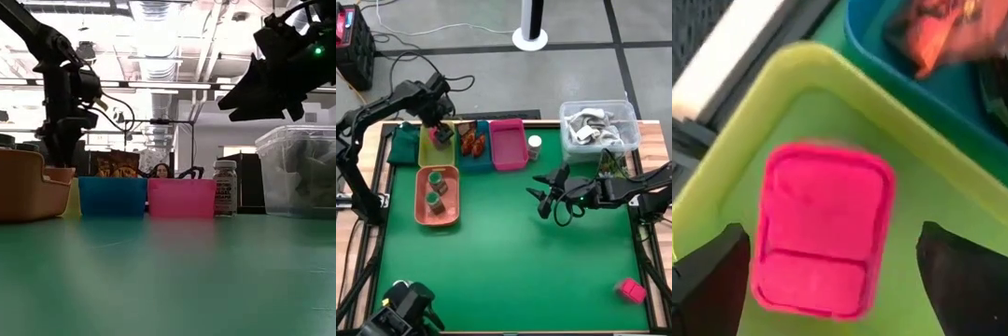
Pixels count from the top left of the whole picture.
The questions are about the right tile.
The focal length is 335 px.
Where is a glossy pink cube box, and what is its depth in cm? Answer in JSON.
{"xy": [822, 228], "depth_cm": 11.8}
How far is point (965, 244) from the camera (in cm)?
8.6
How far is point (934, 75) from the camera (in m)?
0.185
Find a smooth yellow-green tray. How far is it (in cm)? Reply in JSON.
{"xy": [964, 200], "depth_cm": 19.8}
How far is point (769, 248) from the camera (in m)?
0.120
